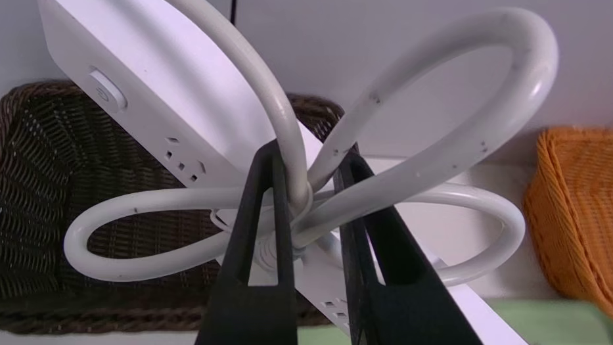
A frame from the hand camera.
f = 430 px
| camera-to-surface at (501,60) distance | 37.0 centimetres |
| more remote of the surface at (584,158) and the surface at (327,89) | The surface at (584,158) |
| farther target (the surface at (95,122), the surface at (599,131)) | The surface at (599,131) |
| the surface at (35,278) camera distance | 33.1 centimetres |
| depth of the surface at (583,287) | 39.1 centimetres |
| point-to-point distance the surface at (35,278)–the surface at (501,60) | 43.1 centimetres |
